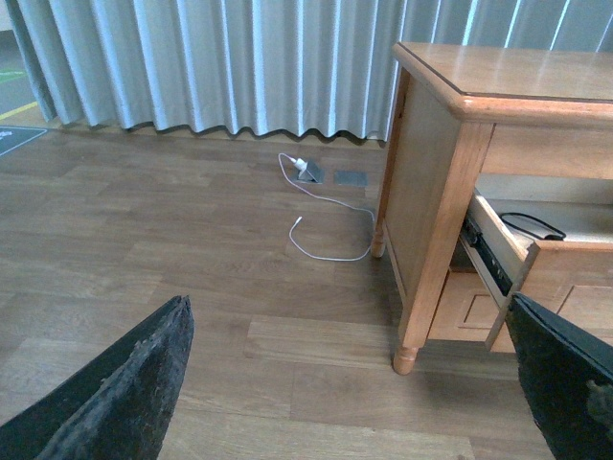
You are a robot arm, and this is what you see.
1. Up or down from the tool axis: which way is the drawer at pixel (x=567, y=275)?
down
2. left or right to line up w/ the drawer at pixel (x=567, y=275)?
right
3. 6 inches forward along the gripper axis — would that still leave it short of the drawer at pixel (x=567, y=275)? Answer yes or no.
yes
